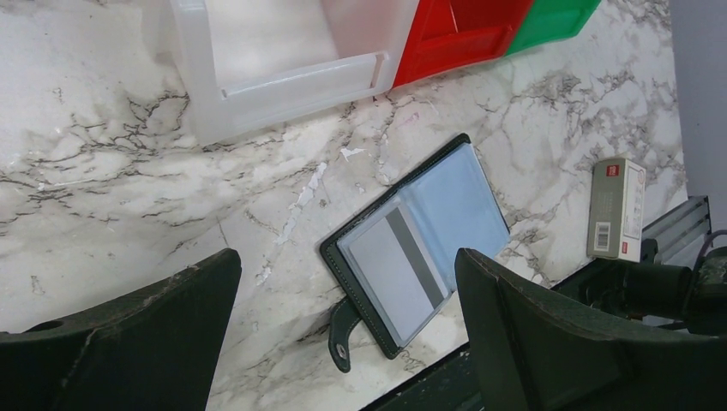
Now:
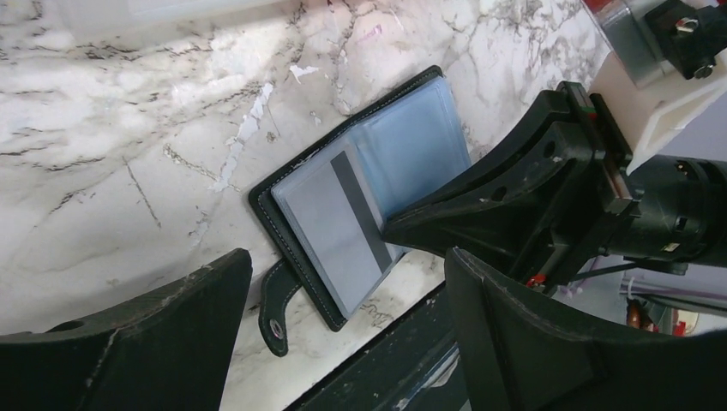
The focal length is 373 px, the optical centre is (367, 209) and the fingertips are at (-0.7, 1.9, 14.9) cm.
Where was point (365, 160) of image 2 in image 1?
[414, 215]
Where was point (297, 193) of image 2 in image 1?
[358, 244]
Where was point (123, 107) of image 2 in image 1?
[221, 183]
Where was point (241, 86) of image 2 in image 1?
[302, 165]
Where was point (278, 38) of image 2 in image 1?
[332, 129]
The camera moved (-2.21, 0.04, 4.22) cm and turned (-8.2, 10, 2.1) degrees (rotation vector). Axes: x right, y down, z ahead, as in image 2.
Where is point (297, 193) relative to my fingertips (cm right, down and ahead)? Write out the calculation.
In image 1: (358, 244)
Lens distortion: small
Without the rotation = (358, 244) rotated by (8.2, -10, -2.1) degrees = (292, 192)
Disparity in x = 292 − 297 = -5 px, too small to triangulate
Estimated depth ≈ 19.2 cm
Right of the camera = (x − centre x) × depth / focal length = (297 − 367) × 19.2 / 373 = -3.6 cm
Down from the camera = (y − centre y) × depth / focal length = (193 − 209) × 19.2 / 373 = -0.8 cm
Offset = (right, down, depth) − fingertips = (-3.6, -0.8, 19.2) − (-0.7, 1.9, 14.9) = (-2.9, -2.7, 4.3) cm
Between the fingers? no
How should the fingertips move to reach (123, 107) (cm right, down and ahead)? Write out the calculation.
In image 1: (221, 183)
Lens distortion: small
Without the rotation = (221, 183) rotated by (8.2, -10, -2.1) degrees = (133, 131)
Disparity in y = 131 − 107 = 24 px
Pixels from centre = 131 − 209 = -78 px
Depth = (focal length × move down − pixels from centre × move ahead) / disparity = (373 × 0.04 − (-78) × 4.22) / 24 = (14.92 − (-329.16)) / 24 = 344.08 / 24 = 14.3 cm
Right of the camera ≈ -9.5 cm
Down from the camera ≈ -4.0 cm
Offset = (right, down, depth) − fingertips = (-9.5, -4.0, 14.3) − (-0.7, 1.9, 14.9) = (-8.8, -5.9, -0.6) cm
Between the fingers? no
